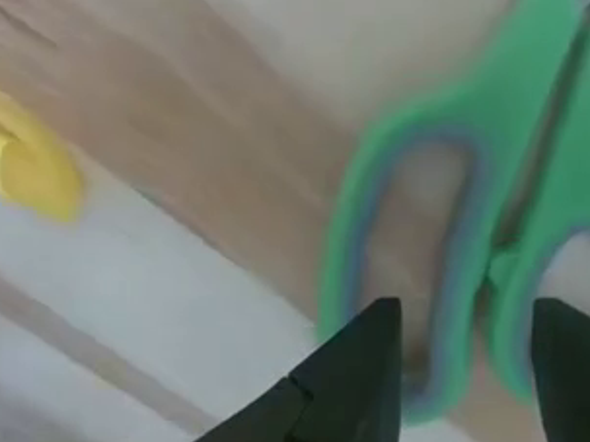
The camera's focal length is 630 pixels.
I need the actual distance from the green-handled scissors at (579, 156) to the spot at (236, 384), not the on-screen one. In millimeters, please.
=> 92 millimeters
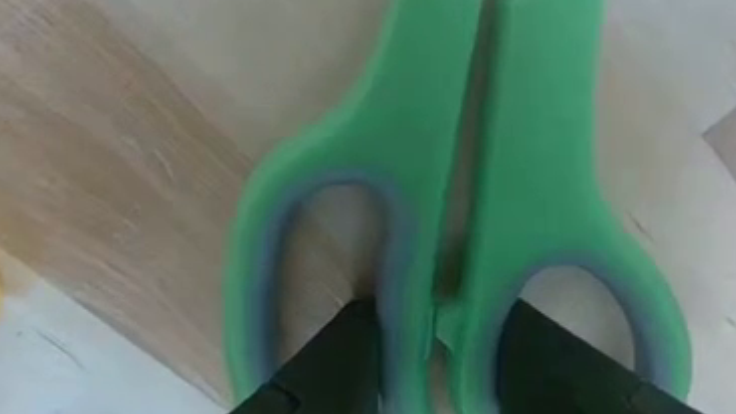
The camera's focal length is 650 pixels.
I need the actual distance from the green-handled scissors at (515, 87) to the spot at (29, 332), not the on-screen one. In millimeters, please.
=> 84 millimeters
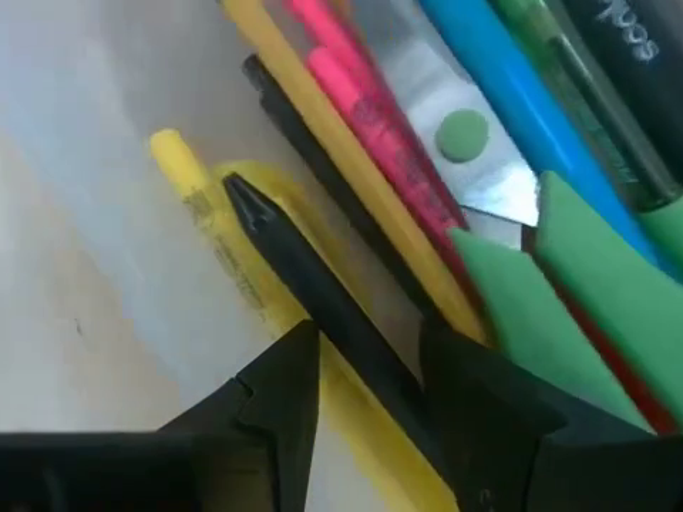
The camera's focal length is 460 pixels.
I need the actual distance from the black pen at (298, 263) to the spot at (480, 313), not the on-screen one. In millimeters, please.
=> 43 millimeters
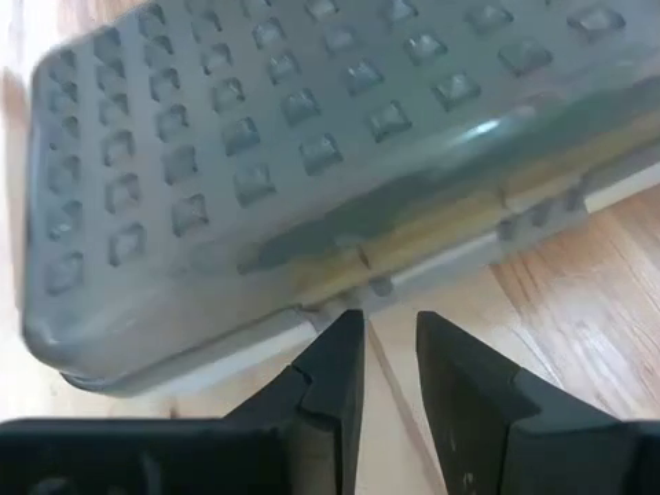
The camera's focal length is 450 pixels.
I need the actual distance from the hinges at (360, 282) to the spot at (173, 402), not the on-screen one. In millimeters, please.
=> 94 millimeters
